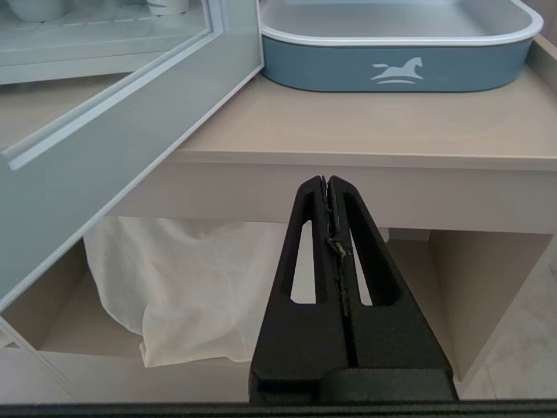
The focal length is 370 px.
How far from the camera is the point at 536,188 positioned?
0.357m

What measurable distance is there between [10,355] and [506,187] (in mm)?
966

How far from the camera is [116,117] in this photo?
0.244m

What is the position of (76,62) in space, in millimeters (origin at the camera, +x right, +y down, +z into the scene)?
(-242, -175, 454)

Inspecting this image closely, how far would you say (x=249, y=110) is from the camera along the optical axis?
0.414m

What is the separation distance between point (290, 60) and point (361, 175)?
0.541ft

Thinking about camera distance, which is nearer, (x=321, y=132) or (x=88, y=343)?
(x=321, y=132)

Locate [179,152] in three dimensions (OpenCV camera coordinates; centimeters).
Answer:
(-9.6, -5.5, 36.6)

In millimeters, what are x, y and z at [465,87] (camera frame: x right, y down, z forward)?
(214, -138, 414)

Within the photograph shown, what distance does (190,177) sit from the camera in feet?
1.278

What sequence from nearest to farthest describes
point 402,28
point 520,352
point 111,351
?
point 402,28
point 111,351
point 520,352

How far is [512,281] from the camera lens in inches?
19.93

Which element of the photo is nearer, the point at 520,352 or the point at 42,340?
the point at 42,340

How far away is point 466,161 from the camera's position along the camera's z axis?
13.19 inches

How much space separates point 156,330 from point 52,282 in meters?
0.260

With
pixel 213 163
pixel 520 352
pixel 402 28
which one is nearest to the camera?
pixel 213 163

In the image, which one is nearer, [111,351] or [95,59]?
[95,59]

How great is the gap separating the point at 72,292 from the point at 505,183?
0.881m

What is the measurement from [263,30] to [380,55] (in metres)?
0.137

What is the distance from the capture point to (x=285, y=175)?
37.1 centimetres

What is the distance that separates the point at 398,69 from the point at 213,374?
25.98 inches

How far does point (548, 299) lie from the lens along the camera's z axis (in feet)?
3.898

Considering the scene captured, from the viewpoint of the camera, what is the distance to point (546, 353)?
42.33 inches
